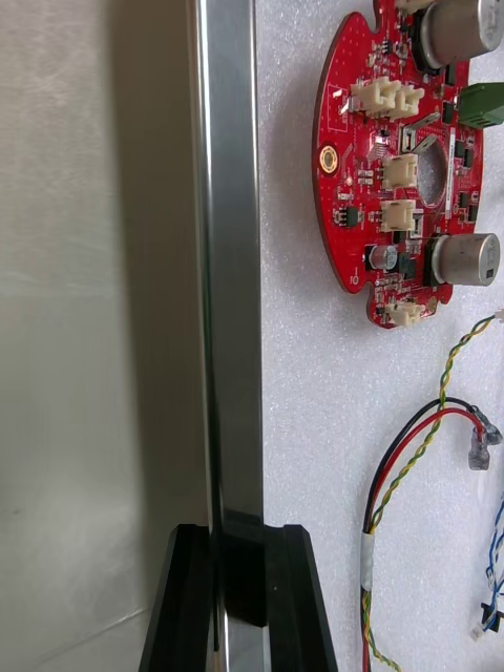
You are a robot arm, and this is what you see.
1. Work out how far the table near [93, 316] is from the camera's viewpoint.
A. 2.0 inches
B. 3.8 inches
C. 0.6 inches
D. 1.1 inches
B
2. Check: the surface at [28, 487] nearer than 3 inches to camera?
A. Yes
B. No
B
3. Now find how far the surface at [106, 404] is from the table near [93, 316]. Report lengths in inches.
0.9 inches.
